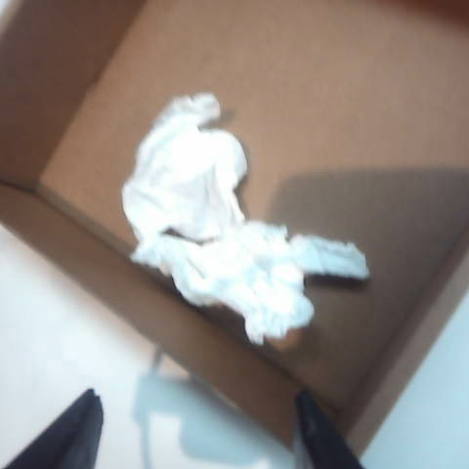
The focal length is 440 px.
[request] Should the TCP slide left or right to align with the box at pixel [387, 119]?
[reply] right
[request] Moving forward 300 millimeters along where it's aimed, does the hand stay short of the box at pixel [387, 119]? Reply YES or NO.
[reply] NO
